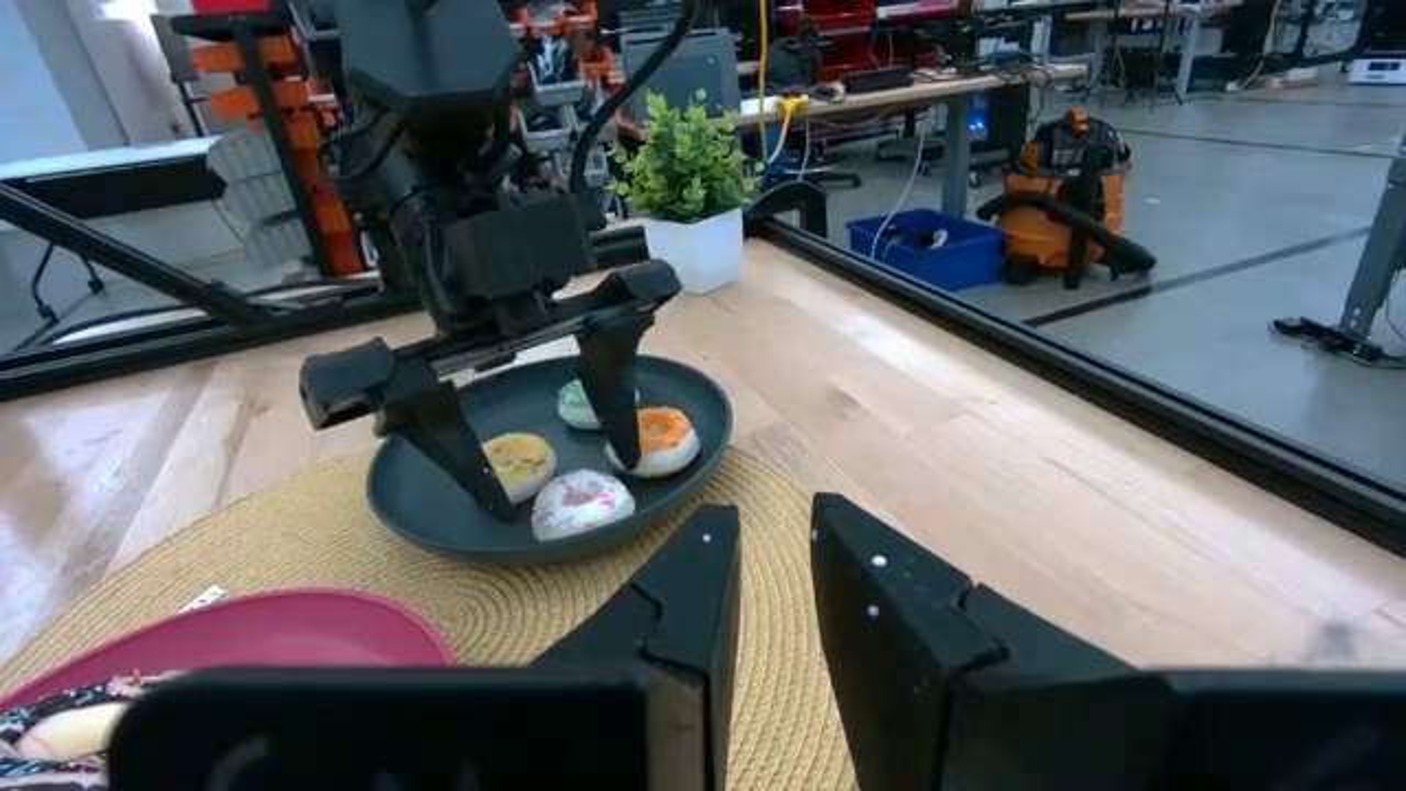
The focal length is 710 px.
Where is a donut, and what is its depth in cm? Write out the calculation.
Position in the image: (583, 502)
Edges: (533, 517), (624, 487)
Apparent size = √((624 - 533)² + (517 - 487)²) = 96 px
Physical size ≈ 4.5 cm
Depth = focal length · physical size / apparent size = 710 · 4.5 / 96 = 33.3 cm
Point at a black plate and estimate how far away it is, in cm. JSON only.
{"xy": [422, 504], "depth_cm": 36.8}
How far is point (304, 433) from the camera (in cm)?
47.1
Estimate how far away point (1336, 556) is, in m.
0.288
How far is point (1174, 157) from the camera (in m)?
4.251
